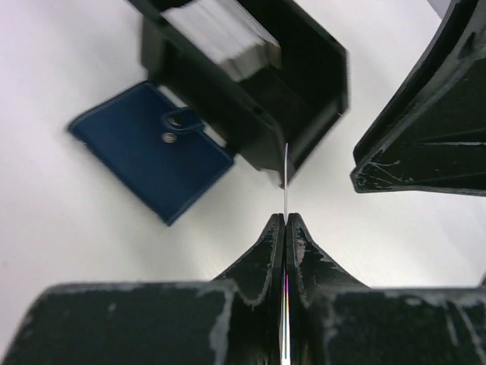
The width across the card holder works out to 0.104 metres.
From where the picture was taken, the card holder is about 0.263 metres away.
